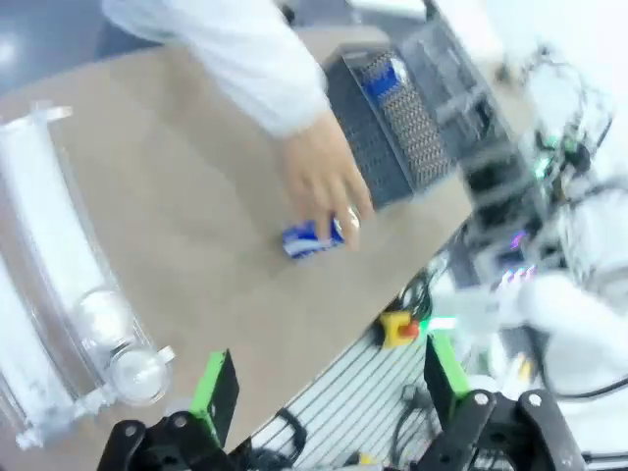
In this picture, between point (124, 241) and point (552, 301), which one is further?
point (552, 301)

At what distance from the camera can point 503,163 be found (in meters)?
2.540

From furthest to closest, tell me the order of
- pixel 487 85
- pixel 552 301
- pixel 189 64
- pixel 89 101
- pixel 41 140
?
pixel 487 85 > pixel 552 301 > pixel 189 64 > pixel 89 101 > pixel 41 140

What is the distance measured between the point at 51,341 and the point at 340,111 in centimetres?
59.1

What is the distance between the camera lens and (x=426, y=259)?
799mm

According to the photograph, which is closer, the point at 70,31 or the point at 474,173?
the point at 70,31

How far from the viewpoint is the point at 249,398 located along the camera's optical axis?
1.548ft

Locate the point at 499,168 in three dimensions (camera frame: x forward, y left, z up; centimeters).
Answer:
(259.4, -146.3, 70.4)

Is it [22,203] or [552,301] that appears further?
[552,301]

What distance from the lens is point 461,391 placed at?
0.101 m

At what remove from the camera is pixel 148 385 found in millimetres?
265

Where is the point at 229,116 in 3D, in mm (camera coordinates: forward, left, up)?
(543, 152, 228)

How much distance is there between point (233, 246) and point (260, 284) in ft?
0.227

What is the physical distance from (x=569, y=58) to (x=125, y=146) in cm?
410.6

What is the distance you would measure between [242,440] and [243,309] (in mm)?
190

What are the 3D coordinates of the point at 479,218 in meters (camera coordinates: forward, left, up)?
(2.895, -1.390, 0.317)

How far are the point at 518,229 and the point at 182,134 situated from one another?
108.82 inches

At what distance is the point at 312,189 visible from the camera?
0.414 meters

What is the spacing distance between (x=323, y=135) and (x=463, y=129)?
3.397 m

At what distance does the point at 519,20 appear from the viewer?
2829 mm

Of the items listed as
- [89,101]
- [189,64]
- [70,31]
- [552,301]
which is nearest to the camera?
[89,101]

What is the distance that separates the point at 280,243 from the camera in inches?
22.00

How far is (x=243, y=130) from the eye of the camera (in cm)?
55.6
